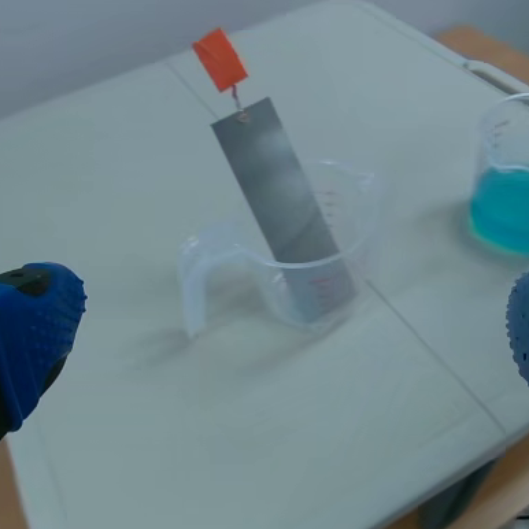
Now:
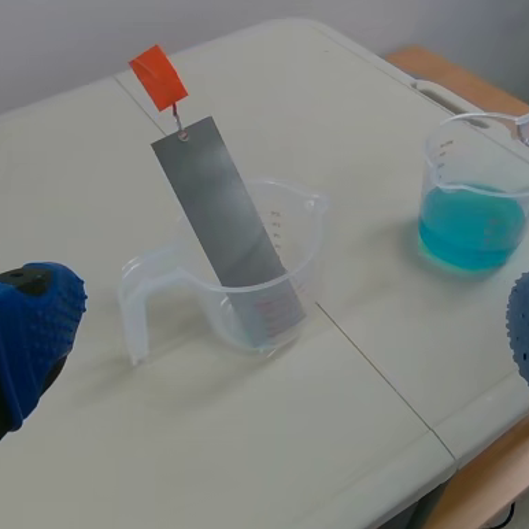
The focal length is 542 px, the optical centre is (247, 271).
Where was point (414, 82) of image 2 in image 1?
[465, 63]
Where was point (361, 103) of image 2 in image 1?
[411, 84]
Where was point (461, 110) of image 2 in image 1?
[514, 90]
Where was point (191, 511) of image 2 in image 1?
[247, 476]
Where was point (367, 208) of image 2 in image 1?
[418, 190]
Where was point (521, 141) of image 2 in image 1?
out of view
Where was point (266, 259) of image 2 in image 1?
[319, 238]
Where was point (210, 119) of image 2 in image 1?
[268, 101]
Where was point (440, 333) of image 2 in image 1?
[492, 313]
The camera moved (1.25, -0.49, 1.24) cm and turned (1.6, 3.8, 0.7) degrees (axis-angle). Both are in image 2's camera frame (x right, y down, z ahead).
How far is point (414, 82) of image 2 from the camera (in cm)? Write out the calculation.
Match in image 1: (465, 63)
Lens distortion: small
Without the rotation = (465, 63) rotated by (-1.6, -3.8, -0.7) degrees = (420, 83)
Parallax in x = 420 - 414 = 6 px, too small to triangulate
Depth by eye: about 59.3 cm
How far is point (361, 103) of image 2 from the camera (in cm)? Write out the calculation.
Match in image 1: (411, 84)
Lens distortion: small
Without the rotation = (411, 84) rotated by (-1.6, -3.8, -0.7) degrees = (369, 102)
Parallax in x = 369 - 361 = 8 px, too small to triangulate
Depth by eye: about 57.1 cm
